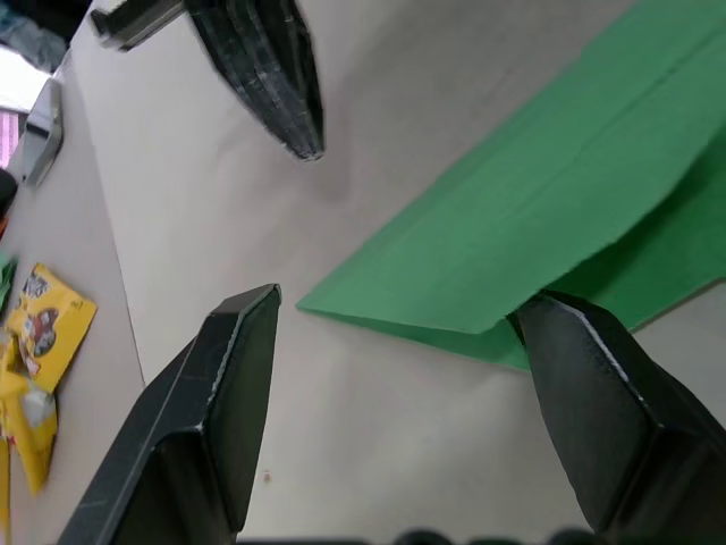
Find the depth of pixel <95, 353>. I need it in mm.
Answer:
305mm
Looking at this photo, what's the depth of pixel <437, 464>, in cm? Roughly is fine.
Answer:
13cm
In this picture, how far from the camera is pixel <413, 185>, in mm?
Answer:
159mm
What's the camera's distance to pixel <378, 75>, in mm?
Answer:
186mm
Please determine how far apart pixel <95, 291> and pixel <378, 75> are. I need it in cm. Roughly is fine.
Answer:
28cm
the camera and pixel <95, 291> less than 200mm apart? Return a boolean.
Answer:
False
